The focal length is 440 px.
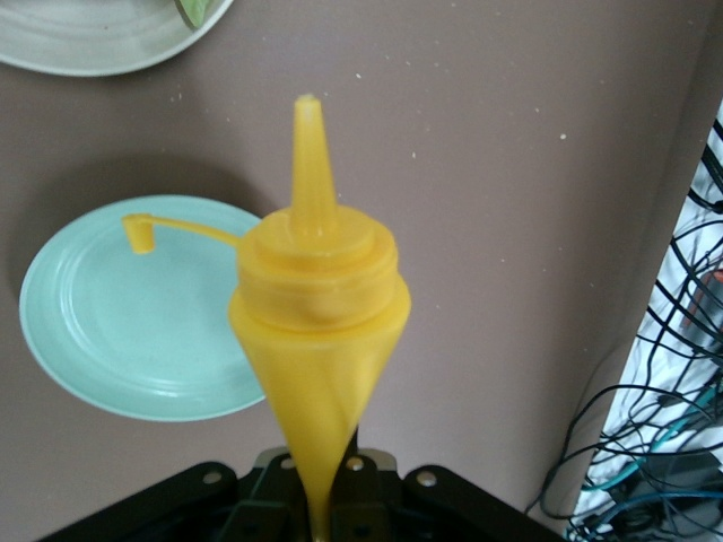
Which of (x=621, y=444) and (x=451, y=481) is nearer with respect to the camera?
(x=451, y=481)

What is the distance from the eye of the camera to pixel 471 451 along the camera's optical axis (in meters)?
0.550

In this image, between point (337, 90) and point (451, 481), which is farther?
point (337, 90)

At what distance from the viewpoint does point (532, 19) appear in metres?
0.295

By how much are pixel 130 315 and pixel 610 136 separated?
407 mm

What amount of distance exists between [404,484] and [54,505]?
0.462m

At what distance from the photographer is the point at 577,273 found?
43.4 cm

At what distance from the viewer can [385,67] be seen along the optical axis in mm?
287

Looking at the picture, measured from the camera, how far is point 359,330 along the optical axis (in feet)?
0.401

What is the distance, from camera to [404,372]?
1.449ft

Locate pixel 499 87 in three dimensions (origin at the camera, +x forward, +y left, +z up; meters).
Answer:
(0.314, -0.098, 0.134)

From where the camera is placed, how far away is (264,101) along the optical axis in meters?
0.278

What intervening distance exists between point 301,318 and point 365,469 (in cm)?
4.3

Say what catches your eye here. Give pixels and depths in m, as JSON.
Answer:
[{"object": "bottle", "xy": [320, 305], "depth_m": 0.116}]

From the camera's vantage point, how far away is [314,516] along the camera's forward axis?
0.394 ft

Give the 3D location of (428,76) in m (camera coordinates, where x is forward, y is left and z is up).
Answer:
(0.297, -0.044, 0.134)

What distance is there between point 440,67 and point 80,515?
0.522 meters

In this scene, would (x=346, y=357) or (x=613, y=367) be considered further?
(x=613, y=367)
